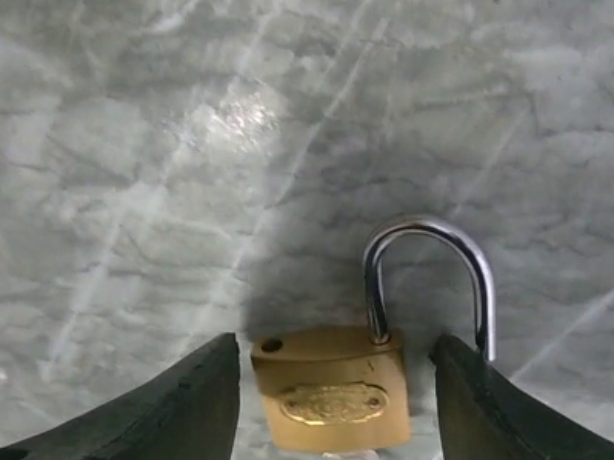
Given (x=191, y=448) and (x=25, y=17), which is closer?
(x=191, y=448)

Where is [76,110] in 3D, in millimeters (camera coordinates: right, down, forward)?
(-50, -26, 138)

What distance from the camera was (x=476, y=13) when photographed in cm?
11.2

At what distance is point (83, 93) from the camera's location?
5.37 inches

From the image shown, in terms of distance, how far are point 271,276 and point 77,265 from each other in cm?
5.1

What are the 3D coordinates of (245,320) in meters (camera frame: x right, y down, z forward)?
(-0.016, 0.023, 0.156)

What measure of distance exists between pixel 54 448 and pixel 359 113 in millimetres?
82

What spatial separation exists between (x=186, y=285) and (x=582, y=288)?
0.311ft

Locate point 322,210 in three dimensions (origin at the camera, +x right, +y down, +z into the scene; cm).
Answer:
(0.4, -0.4, 13.6)

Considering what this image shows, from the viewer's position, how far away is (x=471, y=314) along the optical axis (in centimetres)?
14.1

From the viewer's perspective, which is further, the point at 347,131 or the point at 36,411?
the point at 36,411

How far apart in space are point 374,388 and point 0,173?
10.3cm

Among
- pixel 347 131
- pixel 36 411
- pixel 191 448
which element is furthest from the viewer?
pixel 36 411

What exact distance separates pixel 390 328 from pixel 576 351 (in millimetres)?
45

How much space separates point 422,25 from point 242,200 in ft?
0.178

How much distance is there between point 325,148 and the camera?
130 mm

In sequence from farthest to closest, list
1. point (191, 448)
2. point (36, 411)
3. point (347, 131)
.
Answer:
point (36, 411) > point (347, 131) > point (191, 448)

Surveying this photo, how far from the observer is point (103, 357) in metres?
0.172

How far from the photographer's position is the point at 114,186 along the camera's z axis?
0.146 m

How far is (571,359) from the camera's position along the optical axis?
14.0cm

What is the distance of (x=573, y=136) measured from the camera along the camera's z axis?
0.117m

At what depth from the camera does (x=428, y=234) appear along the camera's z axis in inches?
5.26

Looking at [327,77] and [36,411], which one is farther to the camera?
[36,411]
